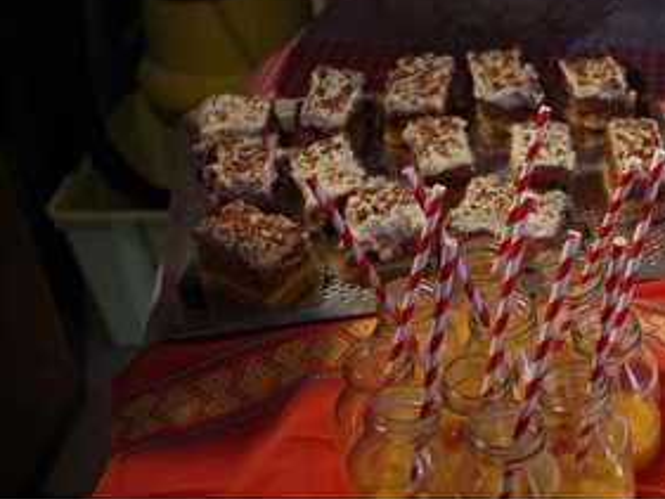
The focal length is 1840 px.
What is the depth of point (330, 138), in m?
1.404
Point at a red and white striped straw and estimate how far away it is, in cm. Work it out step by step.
Location: (514, 247)
Endpoints: (488, 389), (543, 105)
Size in pixels = √((543 - 488)² + (389 - 105)²) = 289 px
True size ≈ 17.0 cm
Distance from the camera = focal length · true size / size in pixels = 1840 · 17.0 / 289 = 108.2 cm
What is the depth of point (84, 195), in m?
1.773
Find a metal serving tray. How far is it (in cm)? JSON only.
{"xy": [351, 301], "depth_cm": 128.6}
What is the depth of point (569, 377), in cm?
112.8
